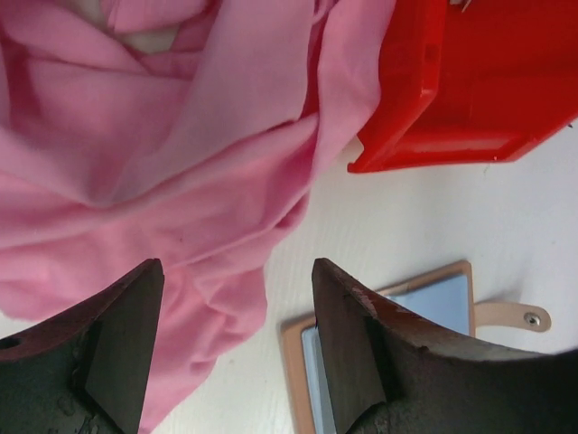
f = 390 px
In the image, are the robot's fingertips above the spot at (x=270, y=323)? Yes.
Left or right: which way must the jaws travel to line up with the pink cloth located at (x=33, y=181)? Left.
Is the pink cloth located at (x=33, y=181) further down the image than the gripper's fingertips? No.
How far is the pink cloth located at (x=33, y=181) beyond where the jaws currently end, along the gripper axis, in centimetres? 3.3 cm.
